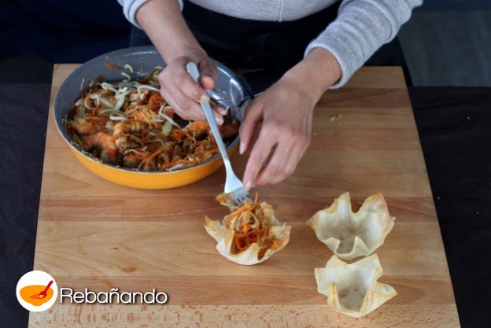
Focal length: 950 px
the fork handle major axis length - 12.9 centimeters
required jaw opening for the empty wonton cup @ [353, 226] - 9.1 centimeters
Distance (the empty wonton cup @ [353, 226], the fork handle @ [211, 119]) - 20.5 centimeters
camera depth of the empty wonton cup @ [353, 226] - 107.3 centimeters
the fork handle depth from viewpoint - 102.6 centimeters
